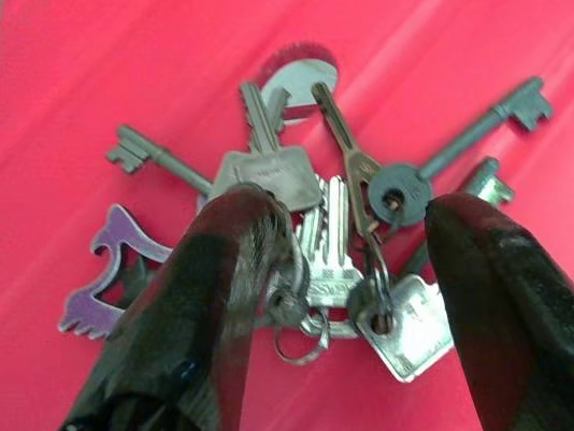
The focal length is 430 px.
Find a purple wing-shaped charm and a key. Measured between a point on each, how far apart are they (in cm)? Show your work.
Purple wing-shaped charm: at (92, 317), depth ≈ 12.0 cm
Key: at (401, 185), depth ≈ 12.3 cm
Gap in the image plane ≈ 9.4 cm
Depth gap = 12.3 - 12.0 = 0.3 cm
Distance = √(gap in the image plane² + depth gap²) = √(9.4² + 0.3²) = 9.4 cm
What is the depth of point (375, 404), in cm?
11.5
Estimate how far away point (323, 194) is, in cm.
12.6
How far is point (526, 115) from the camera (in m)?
0.130
